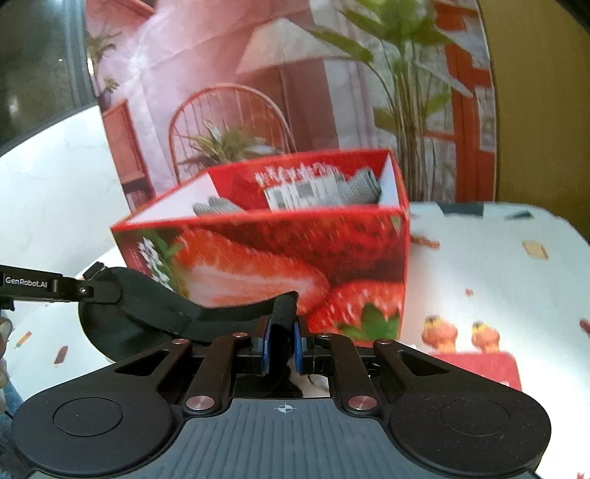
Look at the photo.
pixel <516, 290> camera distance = 227 millimeters
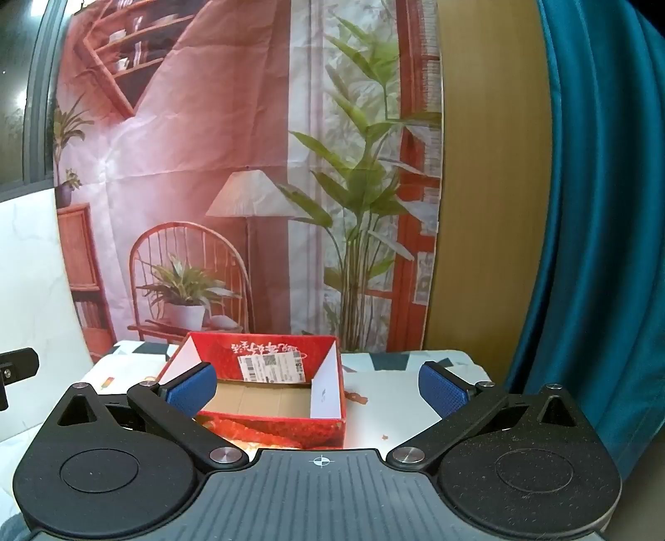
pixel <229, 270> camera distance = 834 millimeters
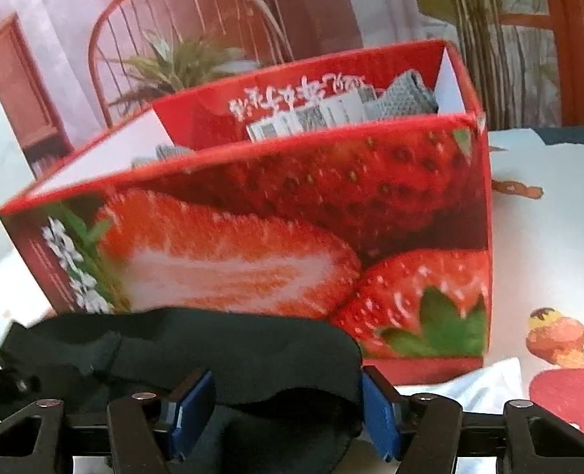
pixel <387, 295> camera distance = 201 millimeters
